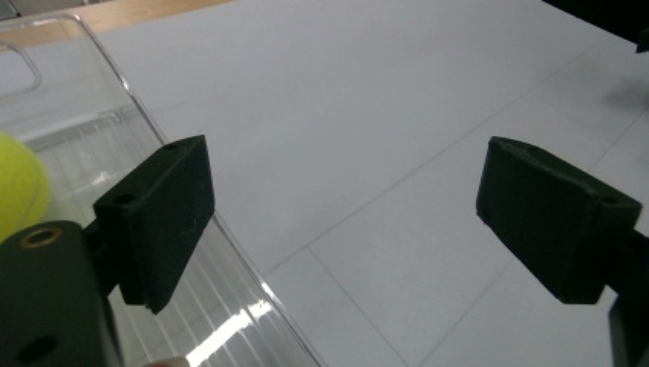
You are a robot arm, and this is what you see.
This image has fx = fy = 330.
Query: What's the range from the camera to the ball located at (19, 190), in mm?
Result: 162 mm.
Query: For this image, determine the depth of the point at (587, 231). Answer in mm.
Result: 66 mm.
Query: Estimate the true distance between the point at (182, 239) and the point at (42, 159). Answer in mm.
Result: 215 mm.
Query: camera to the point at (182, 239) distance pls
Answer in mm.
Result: 82 mm.
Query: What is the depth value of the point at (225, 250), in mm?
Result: 201 mm.
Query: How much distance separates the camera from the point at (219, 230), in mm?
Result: 202 mm.
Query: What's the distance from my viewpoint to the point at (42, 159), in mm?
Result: 224 mm.
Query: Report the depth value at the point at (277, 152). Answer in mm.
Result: 255 mm.
